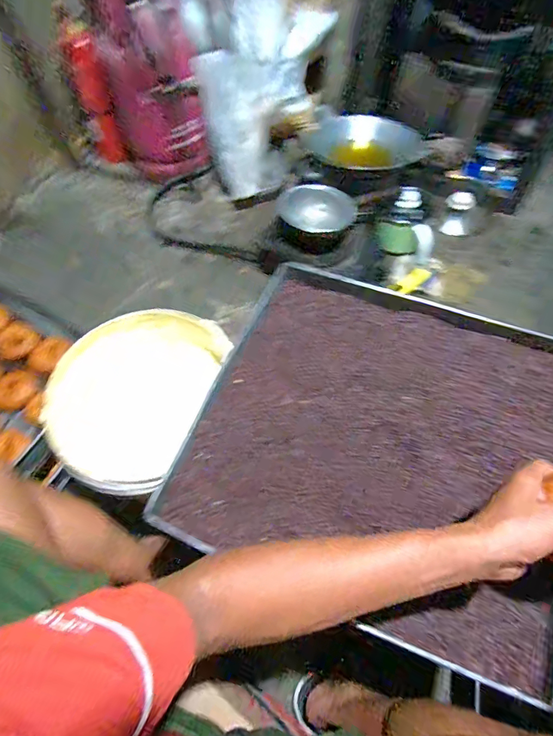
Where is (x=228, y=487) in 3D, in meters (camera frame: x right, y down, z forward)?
(-0.062, 0.156, 0.529)

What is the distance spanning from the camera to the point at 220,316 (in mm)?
1181

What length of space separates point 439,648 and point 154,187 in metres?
1.522

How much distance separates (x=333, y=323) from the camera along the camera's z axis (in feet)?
2.155

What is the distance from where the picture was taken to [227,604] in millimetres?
337

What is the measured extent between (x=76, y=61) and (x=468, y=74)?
3.924ft

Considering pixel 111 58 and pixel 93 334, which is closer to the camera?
pixel 93 334

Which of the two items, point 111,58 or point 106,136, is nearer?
point 111,58

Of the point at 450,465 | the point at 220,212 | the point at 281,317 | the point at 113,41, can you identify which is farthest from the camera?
the point at 220,212

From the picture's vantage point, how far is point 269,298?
2.107ft

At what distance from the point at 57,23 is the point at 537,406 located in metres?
1.423

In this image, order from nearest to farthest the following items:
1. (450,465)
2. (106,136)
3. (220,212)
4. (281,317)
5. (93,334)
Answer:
(450,465) < (281,317) < (93,334) < (106,136) < (220,212)

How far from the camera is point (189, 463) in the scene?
1.720 ft

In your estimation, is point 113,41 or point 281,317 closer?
point 281,317

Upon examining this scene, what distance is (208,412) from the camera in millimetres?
559

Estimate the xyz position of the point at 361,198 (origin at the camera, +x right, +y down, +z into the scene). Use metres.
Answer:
(0.260, -0.519, 1.239)

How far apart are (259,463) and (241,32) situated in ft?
5.216

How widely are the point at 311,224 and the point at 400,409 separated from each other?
31.49 inches

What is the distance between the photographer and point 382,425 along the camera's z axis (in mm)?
594

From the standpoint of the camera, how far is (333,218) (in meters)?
1.206

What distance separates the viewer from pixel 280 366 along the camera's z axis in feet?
2.040

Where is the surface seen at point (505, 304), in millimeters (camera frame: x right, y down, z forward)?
(817, -226, 1449)

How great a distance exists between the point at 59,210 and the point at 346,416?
1.099 m
